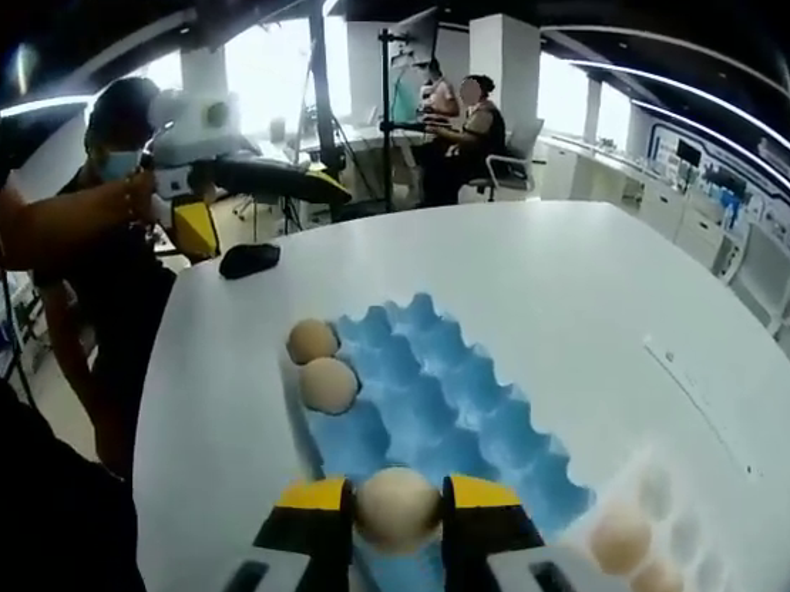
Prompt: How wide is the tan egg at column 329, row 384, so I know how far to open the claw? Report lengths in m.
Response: Something like 0.040 meters.

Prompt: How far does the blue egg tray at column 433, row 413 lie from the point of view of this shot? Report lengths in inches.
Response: Roughly 8.0 inches from the viewpoint.

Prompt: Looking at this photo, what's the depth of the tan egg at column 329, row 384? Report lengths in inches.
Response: 7.6 inches, roughly.

